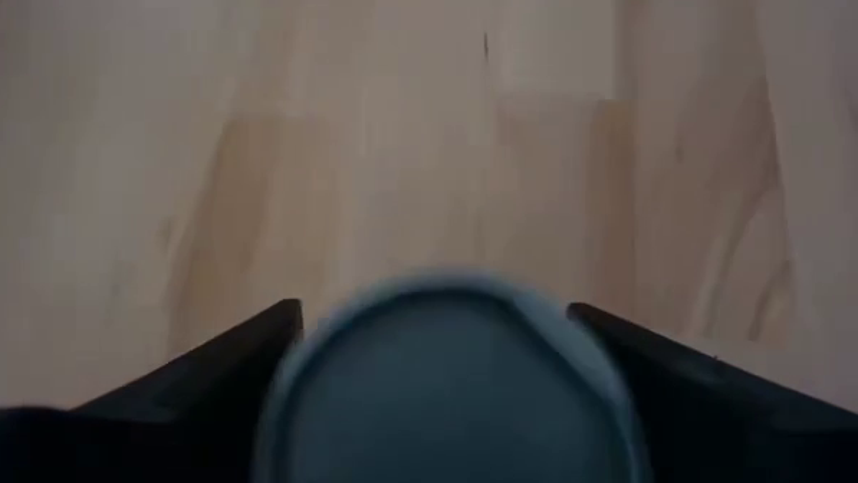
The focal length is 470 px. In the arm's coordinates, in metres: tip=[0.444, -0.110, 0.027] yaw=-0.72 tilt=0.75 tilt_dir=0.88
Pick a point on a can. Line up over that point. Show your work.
Can: at (450, 387)
Where the gripper would land: (443, 328)
Offset right in the image ≈ 0.000 m
Offset up in the image ≈ -0.016 m
Image right, in the arm's axes = (cos(yaw), sin(yaw)) = (cos(-0.72), sin(-0.72)) = (0.752, -0.659)
Image up, in the arm's axes = (-sin(yaw), cos(yaw)) = (0.659, 0.752)
Move = offset right × image right + offset up × image up = 0.000 × (0.752, -0.659) + (-0.016) × (0.659, 0.752) = (-0.011, -0.012) m
Target = tip + move = (0.444, -0.110) + (-0.011, -0.012) = (0.433, -0.122) m
Distance to move = √((-0.011)² + (-0.012)²) = 0.016 m
Lined up before the move (within 0.02 m)? 0.016 < 0.02, so yes
